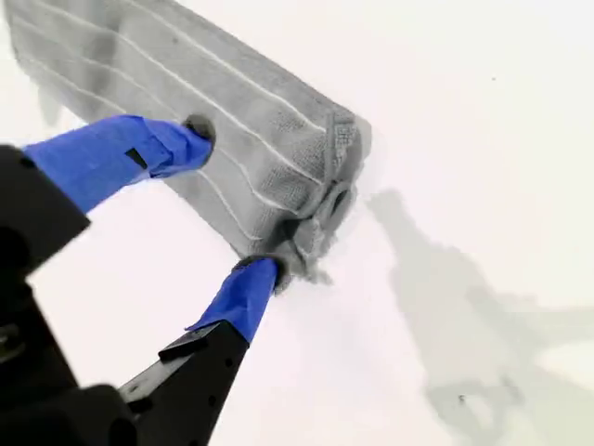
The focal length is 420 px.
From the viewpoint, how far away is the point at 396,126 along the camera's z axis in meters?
0.17

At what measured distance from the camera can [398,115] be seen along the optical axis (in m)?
0.17
